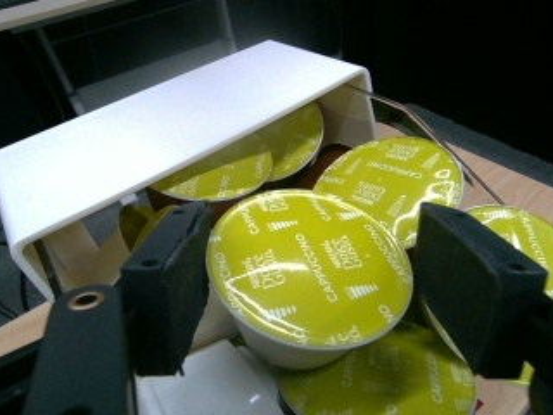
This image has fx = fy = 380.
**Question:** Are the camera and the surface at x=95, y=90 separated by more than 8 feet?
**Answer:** no

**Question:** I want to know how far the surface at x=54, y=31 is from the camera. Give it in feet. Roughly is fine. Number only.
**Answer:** 5

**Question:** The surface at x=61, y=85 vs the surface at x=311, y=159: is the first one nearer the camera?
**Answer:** no

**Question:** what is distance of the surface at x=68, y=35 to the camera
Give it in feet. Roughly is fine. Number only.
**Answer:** 5

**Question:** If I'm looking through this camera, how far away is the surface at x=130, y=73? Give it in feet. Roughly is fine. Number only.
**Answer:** 5

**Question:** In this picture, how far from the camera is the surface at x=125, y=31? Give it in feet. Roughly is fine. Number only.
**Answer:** 5

